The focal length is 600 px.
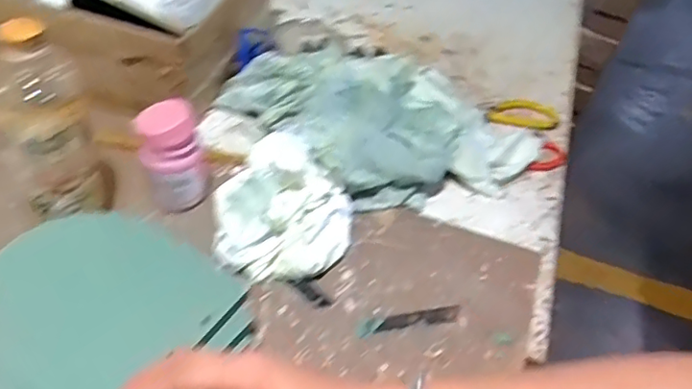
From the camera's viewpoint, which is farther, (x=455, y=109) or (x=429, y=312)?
(x=455, y=109)

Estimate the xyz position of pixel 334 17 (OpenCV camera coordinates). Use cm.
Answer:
(-1.8, -27.4, 92.7)

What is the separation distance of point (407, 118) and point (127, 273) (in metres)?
0.347

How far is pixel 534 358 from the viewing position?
0.542m

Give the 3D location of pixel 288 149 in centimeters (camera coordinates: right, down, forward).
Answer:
(-6.0, -4.7, 62.0)

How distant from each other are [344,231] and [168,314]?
18.0cm

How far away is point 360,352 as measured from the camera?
1.676 feet

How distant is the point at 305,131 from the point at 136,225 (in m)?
0.223

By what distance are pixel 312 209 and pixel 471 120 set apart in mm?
256

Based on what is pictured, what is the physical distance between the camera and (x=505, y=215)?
668mm

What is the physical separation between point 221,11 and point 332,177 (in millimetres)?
267

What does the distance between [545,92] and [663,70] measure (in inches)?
63.11

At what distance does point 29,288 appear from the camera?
47.9 centimetres

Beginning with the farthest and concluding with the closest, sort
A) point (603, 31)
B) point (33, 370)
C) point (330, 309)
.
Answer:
point (603, 31) → point (330, 309) → point (33, 370)

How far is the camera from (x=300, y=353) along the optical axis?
51.3cm

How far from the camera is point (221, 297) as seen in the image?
1.655ft

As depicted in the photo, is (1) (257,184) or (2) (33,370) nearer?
(2) (33,370)

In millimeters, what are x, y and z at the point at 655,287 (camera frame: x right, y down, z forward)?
(897, 270, 1730)

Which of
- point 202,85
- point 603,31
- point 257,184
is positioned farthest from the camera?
point 603,31

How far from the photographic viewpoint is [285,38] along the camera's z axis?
823 millimetres

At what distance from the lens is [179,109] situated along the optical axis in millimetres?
555

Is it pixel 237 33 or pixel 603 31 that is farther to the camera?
pixel 603 31

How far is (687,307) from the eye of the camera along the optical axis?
1.666 meters
